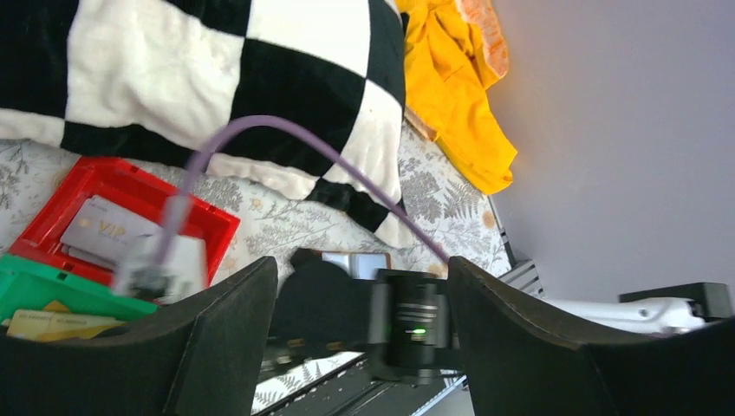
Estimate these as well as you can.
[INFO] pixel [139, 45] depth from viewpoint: 340 millimetres.
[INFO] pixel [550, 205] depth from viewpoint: 825 millimetres.
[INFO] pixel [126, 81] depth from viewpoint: 350 millimetres.
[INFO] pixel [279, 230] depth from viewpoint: 554 millimetres.
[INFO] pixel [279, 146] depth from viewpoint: 465 millimetres.
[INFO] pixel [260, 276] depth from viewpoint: 125 millimetres.
